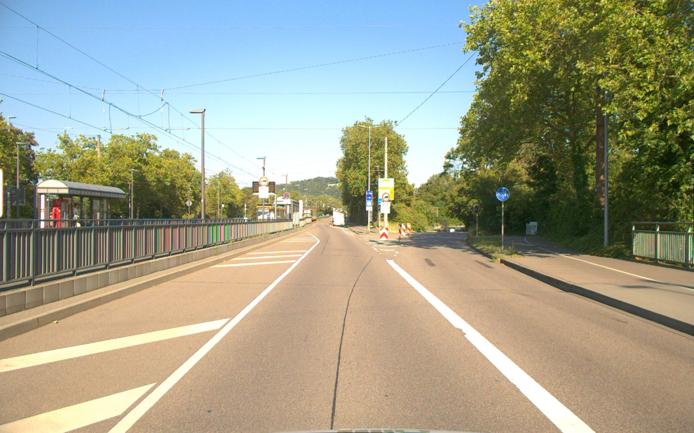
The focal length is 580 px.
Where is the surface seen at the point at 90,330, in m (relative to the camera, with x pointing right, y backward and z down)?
(-3.56, -7.94, 1.53)

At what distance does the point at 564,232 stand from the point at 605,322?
2523cm

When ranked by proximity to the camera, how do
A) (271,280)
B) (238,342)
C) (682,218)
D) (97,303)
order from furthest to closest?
(682,218) > (271,280) > (97,303) > (238,342)

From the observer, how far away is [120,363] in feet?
20.2

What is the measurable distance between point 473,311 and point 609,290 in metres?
4.04

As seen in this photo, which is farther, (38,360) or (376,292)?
(376,292)

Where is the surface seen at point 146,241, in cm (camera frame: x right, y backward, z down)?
(-489, -1384, 65)

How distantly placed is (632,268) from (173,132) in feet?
71.1

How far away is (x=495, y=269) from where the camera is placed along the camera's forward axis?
20.0 meters

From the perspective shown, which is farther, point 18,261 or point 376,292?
point 376,292

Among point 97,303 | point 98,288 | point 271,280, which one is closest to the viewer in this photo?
point 97,303

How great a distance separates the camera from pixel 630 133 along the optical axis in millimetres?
20010

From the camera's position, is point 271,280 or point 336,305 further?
point 271,280

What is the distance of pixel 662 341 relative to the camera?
7845mm

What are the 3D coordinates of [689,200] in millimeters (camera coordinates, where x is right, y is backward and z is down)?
(10992, -19043, -388)

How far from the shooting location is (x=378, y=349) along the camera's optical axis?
7.00 m

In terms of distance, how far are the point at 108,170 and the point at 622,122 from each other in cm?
6251

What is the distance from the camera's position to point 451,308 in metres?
10.5

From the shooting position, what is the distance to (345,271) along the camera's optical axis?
17.6 metres

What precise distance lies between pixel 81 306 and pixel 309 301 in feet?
12.9

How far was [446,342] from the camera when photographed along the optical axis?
7.42 meters

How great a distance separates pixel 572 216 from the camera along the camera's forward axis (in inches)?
1331

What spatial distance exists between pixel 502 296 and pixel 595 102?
13.5 meters
